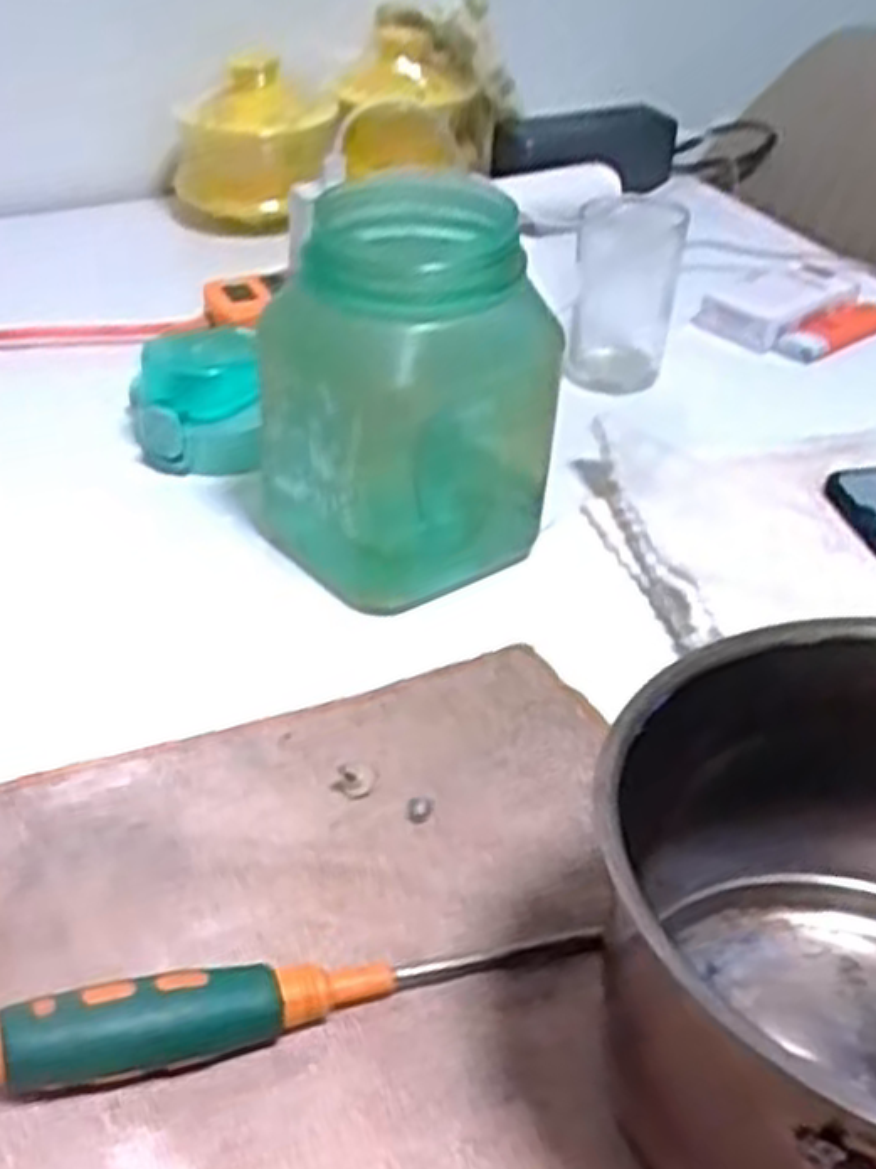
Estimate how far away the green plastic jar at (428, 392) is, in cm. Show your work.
Edges: (405, 173), (405, 611)
True span: about 19.0 cm
Span in the image = 611 - 173 = 438 px
Focal length: about 1260 px
Depth = focal length * true span / span in the image = 1260 * 19.0 / 438 = 54.7 cm
